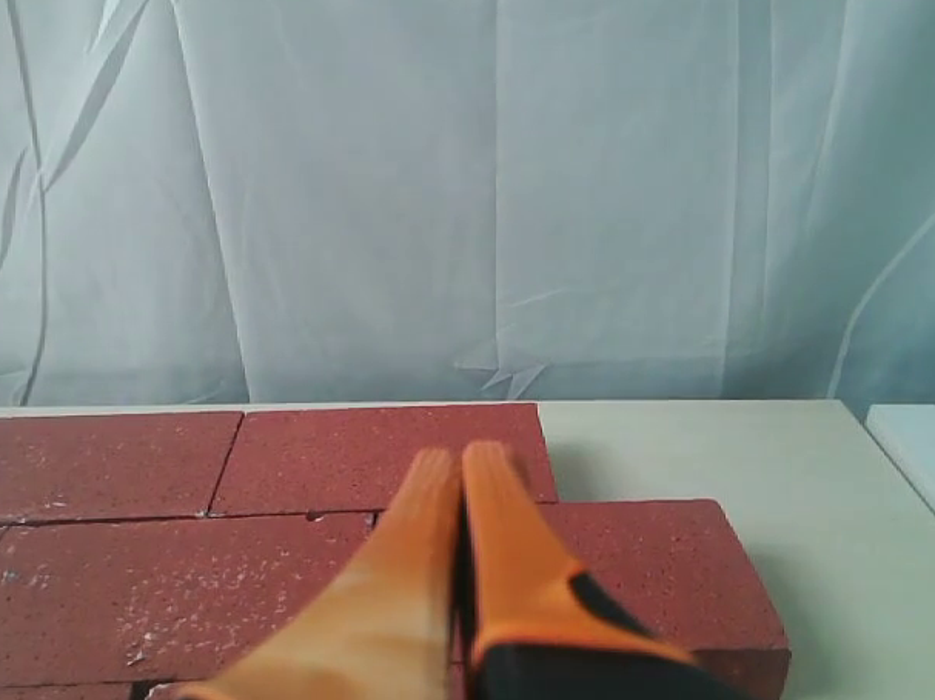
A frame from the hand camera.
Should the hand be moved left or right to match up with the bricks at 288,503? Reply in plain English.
Compared with the jaws, the bricks at 288,503 is off to the left.
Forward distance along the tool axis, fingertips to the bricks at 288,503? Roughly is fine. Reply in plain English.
The gripper's remaining advance to be level with the bricks at 288,503 is 34 cm.
